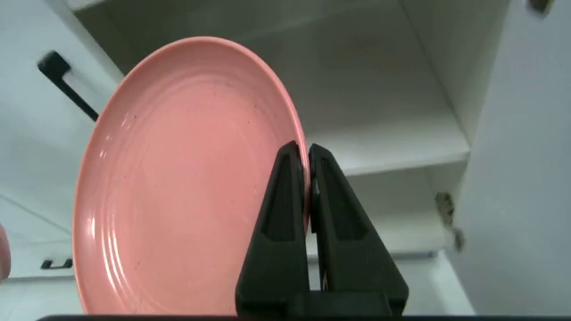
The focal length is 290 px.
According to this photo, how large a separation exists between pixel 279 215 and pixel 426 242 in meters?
0.604

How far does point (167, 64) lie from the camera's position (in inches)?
6.61

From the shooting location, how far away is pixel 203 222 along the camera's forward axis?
162 millimetres

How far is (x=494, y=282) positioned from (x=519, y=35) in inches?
12.92

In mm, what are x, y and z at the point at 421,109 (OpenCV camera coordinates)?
(210, -81, 440)

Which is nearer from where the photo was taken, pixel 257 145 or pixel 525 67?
pixel 257 145

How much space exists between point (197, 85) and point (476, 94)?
0.314 meters

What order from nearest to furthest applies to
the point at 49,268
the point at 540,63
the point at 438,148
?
the point at 540,63 < the point at 438,148 < the point at 49,268

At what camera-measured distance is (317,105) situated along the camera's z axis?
20.59 inches

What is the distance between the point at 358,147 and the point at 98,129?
34.0cm

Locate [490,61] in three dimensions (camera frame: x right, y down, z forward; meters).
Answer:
(0.203, -0.099, 0.282)

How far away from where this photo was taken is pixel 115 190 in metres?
0.190

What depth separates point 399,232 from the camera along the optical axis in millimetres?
621

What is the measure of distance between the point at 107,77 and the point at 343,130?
327 millimetres

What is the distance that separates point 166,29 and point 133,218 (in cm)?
70.1

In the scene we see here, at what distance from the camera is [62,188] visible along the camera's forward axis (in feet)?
1.556

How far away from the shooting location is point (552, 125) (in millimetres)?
224

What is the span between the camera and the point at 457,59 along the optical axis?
0.367m

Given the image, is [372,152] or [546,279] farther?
[372,152]

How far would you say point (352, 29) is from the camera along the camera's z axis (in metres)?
0.640

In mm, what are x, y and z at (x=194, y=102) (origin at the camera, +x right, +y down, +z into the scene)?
(-52, -35, 170)

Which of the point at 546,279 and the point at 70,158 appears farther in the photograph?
the point at 70,158

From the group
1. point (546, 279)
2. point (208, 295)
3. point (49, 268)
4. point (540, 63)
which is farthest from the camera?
point (49, 268)
